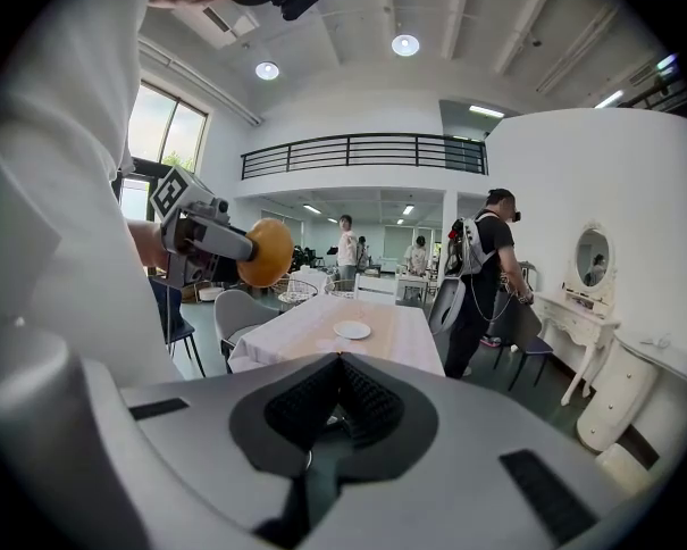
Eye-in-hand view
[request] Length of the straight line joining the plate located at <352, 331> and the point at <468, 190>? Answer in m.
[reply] Roughly 3.834 m in a straight line.
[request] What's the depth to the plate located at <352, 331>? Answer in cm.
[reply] Estimated at 69.6 cm.
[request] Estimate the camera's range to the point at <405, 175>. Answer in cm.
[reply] I'd estimate 310.2 cm.
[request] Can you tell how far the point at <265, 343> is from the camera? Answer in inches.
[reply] 22.0 in, roughly.
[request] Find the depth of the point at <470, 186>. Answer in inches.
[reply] Depth: 110.3 in.
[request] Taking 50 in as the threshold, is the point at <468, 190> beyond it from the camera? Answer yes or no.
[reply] yes
